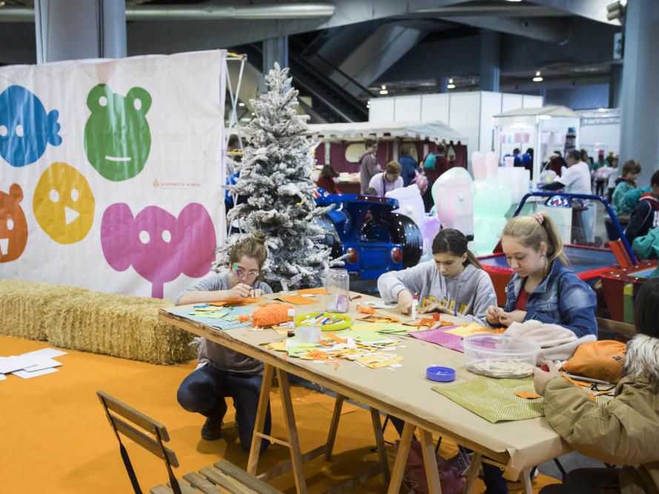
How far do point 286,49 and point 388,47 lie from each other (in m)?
7.75

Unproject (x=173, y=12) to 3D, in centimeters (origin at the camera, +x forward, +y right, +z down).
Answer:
(1877, -446, -673)

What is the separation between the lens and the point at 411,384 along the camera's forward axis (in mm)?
2308

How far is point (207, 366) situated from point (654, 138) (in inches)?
568

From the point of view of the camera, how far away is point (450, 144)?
1575 centimetres

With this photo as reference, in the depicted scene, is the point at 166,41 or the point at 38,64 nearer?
the point at 38,64

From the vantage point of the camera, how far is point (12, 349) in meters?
5.85

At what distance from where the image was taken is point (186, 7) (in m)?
18.7

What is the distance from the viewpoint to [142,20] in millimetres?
19940

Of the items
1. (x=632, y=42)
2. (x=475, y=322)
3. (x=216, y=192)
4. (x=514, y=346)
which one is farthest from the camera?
(x=632, y=42)

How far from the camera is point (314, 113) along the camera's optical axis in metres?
22.4

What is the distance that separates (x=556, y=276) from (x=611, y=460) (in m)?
1.31

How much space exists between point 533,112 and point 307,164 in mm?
11751

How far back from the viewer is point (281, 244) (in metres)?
5.21

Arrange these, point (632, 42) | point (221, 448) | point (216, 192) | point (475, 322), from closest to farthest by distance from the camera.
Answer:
point (475, 322) → point (221, 448) → point (216, 192) → point (632, 42)

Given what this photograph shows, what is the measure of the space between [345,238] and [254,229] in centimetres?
295

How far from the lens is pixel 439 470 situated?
312cm

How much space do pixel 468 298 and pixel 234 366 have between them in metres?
1.39

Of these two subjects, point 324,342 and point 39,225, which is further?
point 39,225

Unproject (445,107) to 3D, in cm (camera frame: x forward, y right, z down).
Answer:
(1726, 308, -368)

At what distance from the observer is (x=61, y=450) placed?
378 centimetres

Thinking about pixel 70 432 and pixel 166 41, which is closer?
pixel 70 432

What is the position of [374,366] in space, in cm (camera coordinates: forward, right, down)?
(252, 17, 46)
